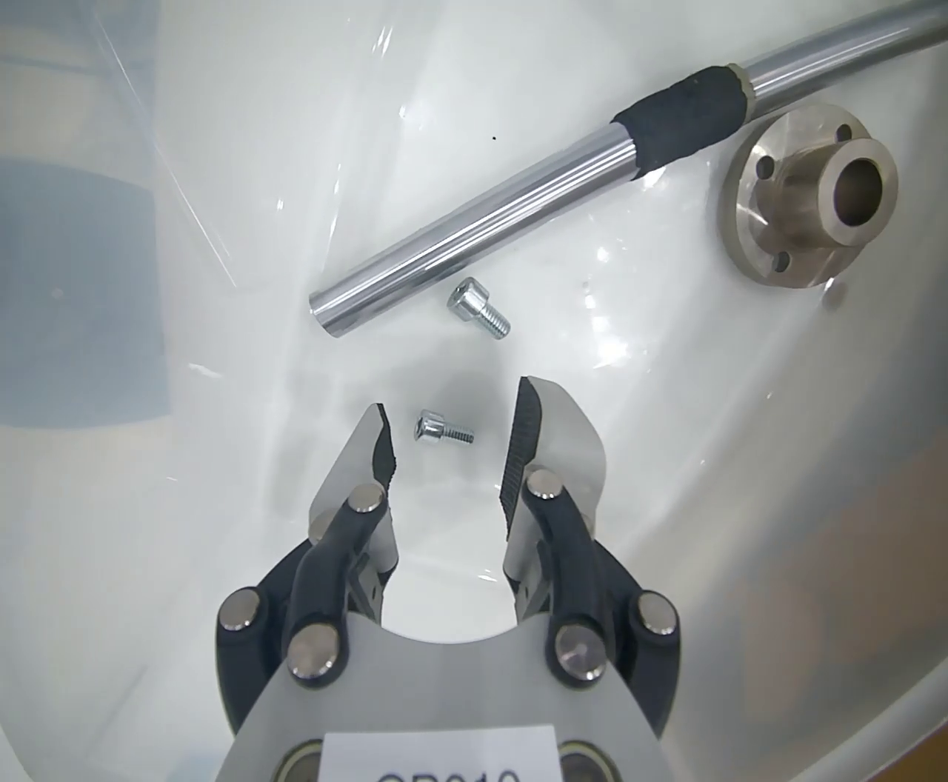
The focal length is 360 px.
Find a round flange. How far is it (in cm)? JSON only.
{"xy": [811, 188], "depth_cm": 9.2}
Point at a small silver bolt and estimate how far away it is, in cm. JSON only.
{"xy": [469, 300], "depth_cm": 12.2}
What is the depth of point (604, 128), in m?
0.10
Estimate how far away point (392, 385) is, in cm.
14.3
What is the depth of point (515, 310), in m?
0.13
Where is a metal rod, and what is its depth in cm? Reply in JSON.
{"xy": [801, 69], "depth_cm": 9.3}
